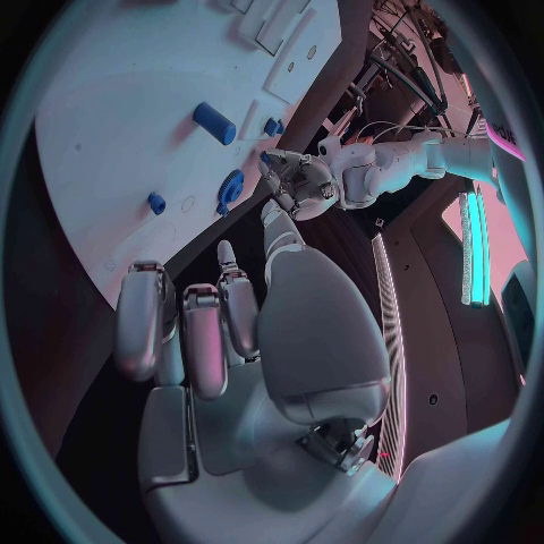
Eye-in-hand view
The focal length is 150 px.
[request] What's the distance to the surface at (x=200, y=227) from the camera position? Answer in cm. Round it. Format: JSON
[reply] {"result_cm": 26}
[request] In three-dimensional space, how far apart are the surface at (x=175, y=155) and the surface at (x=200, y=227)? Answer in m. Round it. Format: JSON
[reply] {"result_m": 0.16}
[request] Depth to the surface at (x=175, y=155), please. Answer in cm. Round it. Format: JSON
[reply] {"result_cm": 11}
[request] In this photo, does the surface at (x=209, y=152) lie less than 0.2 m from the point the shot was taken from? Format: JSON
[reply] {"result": true}
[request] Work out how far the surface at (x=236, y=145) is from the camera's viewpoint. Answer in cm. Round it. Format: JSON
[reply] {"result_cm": 19}
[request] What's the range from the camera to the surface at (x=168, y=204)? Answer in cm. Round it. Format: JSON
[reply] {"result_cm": 14}
